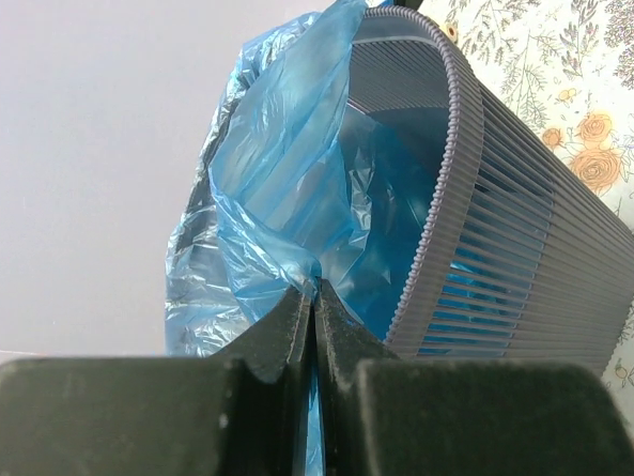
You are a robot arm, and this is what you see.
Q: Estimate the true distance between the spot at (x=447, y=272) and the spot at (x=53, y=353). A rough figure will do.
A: 24 inches.
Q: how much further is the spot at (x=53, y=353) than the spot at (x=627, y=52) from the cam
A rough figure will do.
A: 8 inches.
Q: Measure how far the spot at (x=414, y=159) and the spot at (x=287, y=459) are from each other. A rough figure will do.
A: 10 inches.
